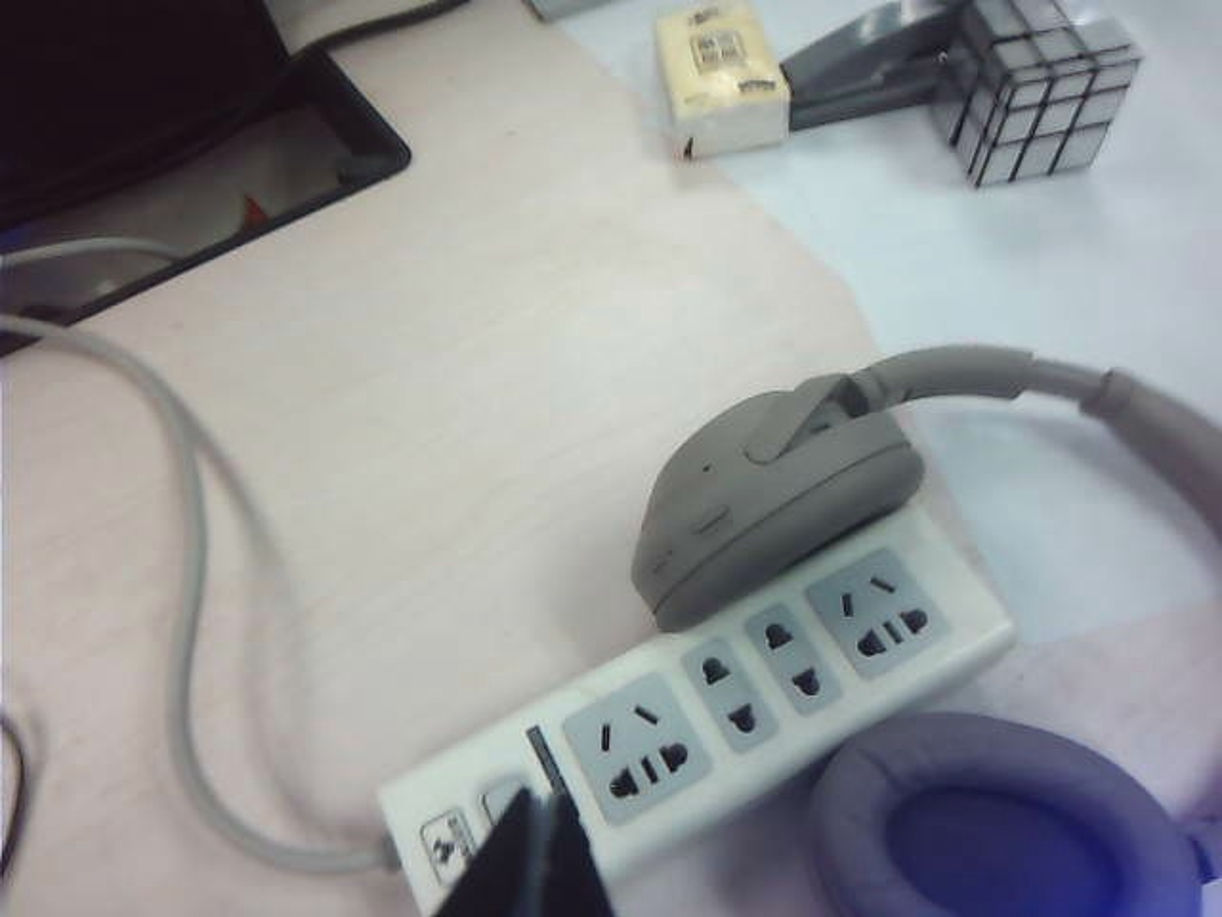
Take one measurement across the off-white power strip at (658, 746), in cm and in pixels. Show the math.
True size ≈ 19.2 cm
Opposite edges: (410, 882), (975, 574)
Size in the image = √((975 - 410)² + (882 - 574)²) = 643 px
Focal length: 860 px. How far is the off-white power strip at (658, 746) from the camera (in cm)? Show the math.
Depth = focal length × true size / size in the image = 860 × 19.2 / 643 = 25.7 cm
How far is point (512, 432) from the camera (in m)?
0.351
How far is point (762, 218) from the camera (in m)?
0.405
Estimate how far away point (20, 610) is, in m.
0.317
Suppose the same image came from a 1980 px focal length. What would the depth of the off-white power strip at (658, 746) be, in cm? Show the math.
Depth = focal length × true size / size in the image = 1980 × 19.2 / 643 = 59.1 cm
